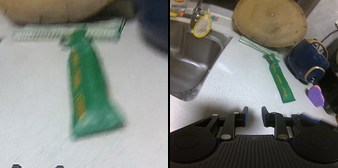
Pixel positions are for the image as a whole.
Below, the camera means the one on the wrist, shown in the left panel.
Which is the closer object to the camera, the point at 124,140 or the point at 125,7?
the point at 124,140

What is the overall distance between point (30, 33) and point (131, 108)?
0.311 meters

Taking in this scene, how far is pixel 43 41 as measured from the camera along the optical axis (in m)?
0.478

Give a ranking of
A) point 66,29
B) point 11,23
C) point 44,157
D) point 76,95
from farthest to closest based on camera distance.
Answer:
1. point 11,23
2. point 66,29
3. point 76,95
4. point 44,157

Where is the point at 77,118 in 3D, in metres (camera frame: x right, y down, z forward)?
(-0.007, 0.037, 0.243)

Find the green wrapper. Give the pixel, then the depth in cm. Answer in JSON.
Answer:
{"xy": [90, 83], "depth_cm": 28.1}

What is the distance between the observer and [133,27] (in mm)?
505

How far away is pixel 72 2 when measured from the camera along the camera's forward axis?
478 mm

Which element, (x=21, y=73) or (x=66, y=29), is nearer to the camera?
(x=21, y=73)

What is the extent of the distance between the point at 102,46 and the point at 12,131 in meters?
0.244

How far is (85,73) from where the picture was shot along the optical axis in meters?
0.299

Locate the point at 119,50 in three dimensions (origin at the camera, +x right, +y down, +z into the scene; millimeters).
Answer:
(65, -61, 410)

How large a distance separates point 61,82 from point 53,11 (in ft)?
0.759

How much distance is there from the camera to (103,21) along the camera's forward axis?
1.653 ft

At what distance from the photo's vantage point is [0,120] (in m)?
0.273

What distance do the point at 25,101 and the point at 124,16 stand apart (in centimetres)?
34.6

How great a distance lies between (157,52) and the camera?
39.4 centimetres

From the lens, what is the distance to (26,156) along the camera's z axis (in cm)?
22.2
